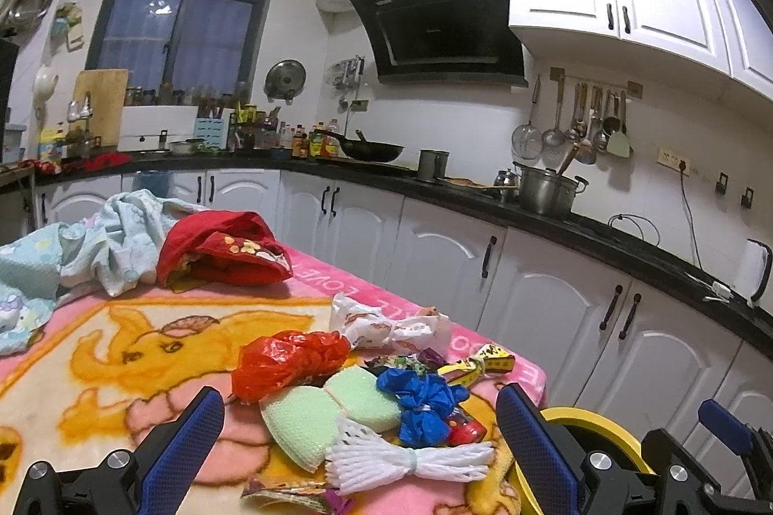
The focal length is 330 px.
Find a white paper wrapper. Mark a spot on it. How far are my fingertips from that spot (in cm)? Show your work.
Where the fingertips would meet: pixel (354, 387), depth ≈ 13.1 cm
White paper wrapper: pixel (387, 325), depth ≈ 40.6 cm
Ahead = object depth - fingertip depth = 40.6 - 13.1 = 27.5 cm
Right of the fingertips ≈ 4.0 cm
Down from the fingertips ≈ -0.5 cm
Distance = √(ahead² + right² + down²) = √(27.5² + 4.0² + (-0.5)²) = 27.8 cm
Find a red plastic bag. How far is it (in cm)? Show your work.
Location: (289, 360)
Edge pixels: (278, 332), (297, 383)
Span in the image = √((297 - 278)² + (383 - 332)²) = 54 px
Actual span ≈ 4.9 cm
Depth = focal length × actual span / span in the image = 330 × 4.9 / 54 = 29.9 cm
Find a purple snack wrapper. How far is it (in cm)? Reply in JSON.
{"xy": [297, 497], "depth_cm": 19.7}
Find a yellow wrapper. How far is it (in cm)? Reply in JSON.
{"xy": [485, 363], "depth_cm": 39.0}
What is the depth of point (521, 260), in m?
0.84
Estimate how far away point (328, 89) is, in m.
2.00
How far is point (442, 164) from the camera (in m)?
1.34
